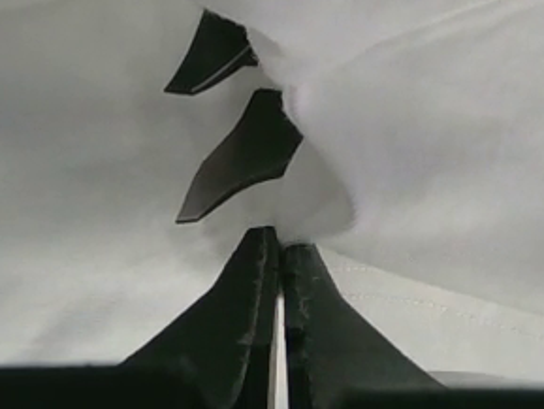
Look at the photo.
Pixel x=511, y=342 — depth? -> 24 cm
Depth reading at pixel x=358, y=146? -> 16 cm
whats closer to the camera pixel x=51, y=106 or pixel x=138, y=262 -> Pixel x=51, y=106
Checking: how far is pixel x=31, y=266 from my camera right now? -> 16 cm
